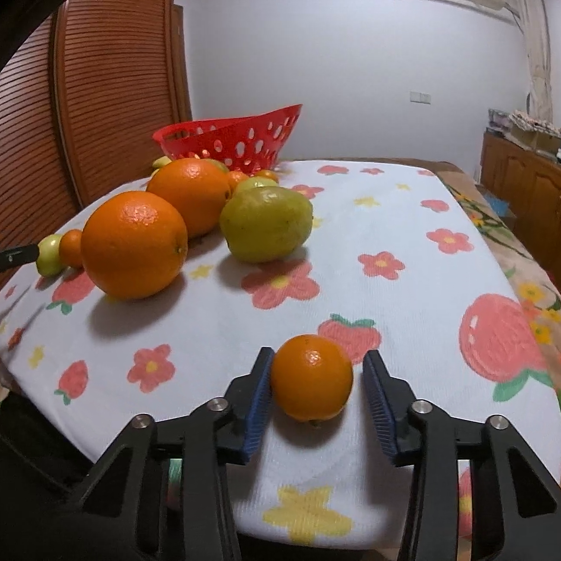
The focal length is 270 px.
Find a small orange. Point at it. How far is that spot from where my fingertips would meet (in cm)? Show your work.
Where the fingertips would meet: pixel (321, 359), depth ≈ 12.9 cm
Small orange: pixel (311, 378), depth ≈ 9.4 cm
Ahead = object depth - fingertip depth = 9.4 - 12.9 = -3.5 cm
Right of the fingertips ≈ -0.4 cm
Down from the fingertips ≈ -0.2 cm
Distance = sqrt(ahead^2 + right^2 + down^2) = sqrt((-3.5)^2 + (-0.4)^2 + (-0.2)^2) = 3.5 cm
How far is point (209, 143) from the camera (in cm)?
27.1
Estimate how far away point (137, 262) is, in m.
0.13
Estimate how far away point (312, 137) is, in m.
1.94
